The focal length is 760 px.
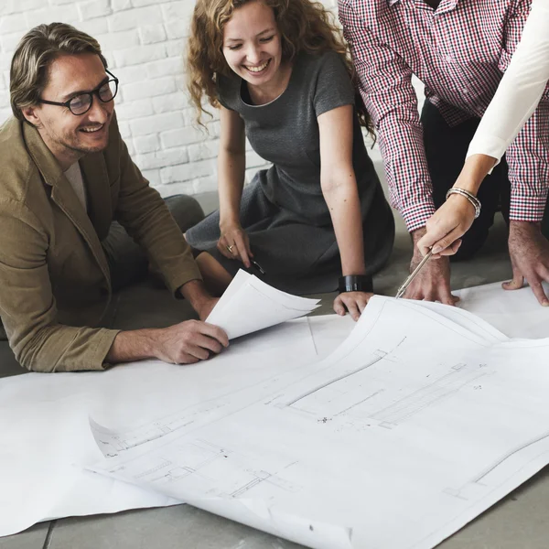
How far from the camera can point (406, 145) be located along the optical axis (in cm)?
153

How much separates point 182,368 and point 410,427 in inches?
19.5

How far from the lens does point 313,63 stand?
1.68 m

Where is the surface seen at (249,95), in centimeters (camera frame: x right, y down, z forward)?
(-6, -42, 176)

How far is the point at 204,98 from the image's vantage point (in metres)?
3.48

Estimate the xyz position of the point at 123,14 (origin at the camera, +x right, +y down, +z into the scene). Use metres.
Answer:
(-0.64, -1.11, 3.23)

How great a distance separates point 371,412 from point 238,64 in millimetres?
872

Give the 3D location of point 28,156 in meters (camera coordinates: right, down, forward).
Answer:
(-0.46, -0.22, 1.42)

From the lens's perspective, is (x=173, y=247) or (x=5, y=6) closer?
(x=173, y=247)

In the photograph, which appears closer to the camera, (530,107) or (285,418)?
(285,418)

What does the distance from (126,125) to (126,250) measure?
4.97 feet

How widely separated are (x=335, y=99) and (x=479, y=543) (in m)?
1.07

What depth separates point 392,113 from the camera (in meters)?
1.56

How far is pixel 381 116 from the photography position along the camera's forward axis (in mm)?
1572

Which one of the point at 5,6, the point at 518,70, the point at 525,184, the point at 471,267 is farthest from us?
the point at 5,6

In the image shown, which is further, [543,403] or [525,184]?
[525,184]

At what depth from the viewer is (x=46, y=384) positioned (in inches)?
53.4

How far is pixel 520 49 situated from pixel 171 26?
2270 mm

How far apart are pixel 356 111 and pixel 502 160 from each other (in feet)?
1.27

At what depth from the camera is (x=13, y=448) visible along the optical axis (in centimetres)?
112

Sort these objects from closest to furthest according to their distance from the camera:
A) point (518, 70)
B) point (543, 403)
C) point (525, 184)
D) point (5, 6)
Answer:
point (543, 403)
point (518, 70)
point (525, 184)
point (5, 6)

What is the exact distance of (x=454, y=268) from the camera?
5.91 ft

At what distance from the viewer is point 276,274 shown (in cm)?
187
